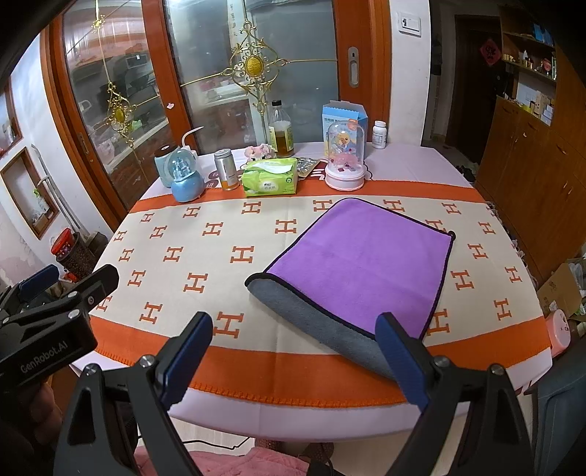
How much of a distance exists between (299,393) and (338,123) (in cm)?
54.6

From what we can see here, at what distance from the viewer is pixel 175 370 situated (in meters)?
0.073

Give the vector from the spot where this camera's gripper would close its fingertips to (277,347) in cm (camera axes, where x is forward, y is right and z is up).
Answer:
(18.3, -2.5, -10.6)

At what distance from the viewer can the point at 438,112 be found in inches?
87.84

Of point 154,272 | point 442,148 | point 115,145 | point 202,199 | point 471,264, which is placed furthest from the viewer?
point 442,148

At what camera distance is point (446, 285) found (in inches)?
13.53

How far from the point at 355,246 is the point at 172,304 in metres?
0.367

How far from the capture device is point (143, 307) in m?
0.372

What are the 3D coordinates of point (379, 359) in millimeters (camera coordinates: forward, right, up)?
(269, 119, -148)

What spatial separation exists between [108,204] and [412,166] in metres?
1.629

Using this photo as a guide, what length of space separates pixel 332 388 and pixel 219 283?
10.56 inches

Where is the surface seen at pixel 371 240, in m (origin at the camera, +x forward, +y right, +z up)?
(0.425, 0.154, 0.023)

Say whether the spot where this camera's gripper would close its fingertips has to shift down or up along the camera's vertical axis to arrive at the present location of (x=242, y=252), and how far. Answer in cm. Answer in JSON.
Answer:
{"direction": "up", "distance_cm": 3.6}

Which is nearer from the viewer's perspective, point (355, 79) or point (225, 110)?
point (355, 79)

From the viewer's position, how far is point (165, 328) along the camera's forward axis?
1.123ft

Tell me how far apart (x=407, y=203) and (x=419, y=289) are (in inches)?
10.01

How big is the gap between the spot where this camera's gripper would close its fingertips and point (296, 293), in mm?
221

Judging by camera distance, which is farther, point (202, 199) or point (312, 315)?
point (202, 199)

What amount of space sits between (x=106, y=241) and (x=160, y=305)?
144.7 cm

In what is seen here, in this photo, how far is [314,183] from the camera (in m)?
0.584

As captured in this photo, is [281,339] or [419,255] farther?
[419,255]

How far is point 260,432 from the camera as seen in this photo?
22.8cm

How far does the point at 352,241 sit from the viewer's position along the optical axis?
16.86 inches

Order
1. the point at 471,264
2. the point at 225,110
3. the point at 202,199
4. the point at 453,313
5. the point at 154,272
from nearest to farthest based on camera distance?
1. the point at 453,313
2. the point at 471,264
3. the point at 154,272
4. the point at 202,199
5. the point at 225,110

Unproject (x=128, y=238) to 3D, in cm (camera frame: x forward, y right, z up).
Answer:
(52.4, -48.2, 3.8)

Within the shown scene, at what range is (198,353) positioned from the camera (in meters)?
0.096

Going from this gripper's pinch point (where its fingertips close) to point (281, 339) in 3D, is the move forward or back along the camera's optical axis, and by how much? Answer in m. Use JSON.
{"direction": "forward", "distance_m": 0.192}
